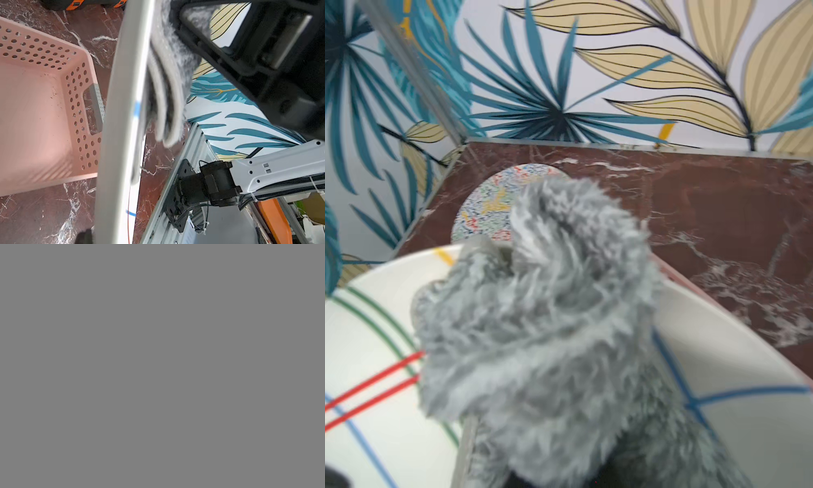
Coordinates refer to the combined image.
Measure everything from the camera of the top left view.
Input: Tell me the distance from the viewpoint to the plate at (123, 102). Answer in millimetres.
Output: Around 66 millimeters.
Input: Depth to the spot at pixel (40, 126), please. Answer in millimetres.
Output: About 351 millimeters.
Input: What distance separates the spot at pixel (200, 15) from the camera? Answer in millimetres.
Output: I'd say 145 millimeters.
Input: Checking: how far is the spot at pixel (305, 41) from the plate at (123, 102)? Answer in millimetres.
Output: roughly 116 millimeters
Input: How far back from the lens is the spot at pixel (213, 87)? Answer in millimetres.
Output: 852 millimeters.
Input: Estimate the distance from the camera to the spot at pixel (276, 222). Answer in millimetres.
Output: The depth is 1125 millimeters.
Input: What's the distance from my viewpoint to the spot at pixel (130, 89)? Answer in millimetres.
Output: About 64 millimeters from the camera.
